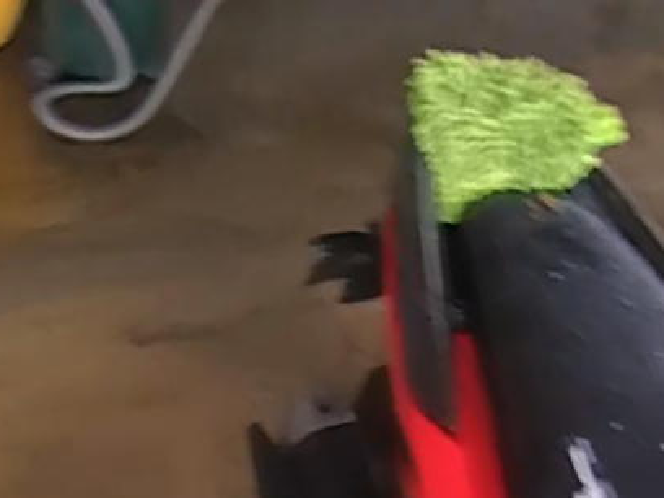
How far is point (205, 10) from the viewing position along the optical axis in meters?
2.50

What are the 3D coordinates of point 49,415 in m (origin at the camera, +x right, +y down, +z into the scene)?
(-0.549, 0.324, 1.737)

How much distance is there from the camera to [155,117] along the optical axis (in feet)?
7.83

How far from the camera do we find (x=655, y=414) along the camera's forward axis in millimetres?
807

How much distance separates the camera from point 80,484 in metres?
1.63

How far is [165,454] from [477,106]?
1.02 m

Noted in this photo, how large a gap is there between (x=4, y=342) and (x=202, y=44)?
0.97 meters

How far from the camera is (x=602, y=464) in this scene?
2.537 feet

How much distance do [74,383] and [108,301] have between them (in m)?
0.25

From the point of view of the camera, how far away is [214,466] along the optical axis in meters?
1.70

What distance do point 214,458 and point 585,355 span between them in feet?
3.40

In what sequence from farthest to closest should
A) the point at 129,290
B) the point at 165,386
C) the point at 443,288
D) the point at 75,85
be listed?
the point at 75,85 → the point at 129,290 → the point at 165,386 → the point at 443,288

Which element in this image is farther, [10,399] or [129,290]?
[129,290]

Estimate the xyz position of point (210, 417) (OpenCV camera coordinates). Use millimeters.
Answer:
(-240, 333, 1778)

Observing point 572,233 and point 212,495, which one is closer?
point 572,233

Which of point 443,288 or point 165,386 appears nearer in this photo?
point 443,288

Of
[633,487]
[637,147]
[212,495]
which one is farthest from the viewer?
[637,147]

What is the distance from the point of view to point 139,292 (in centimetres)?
199.9

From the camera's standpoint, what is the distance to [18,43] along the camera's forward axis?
2.58m

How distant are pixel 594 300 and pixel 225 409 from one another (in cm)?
106.7

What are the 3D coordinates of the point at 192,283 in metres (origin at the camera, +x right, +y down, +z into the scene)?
(-0.312, 0.078, 2.017)

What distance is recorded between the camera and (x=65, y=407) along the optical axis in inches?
69.06

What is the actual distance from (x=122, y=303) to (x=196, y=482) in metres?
0.48
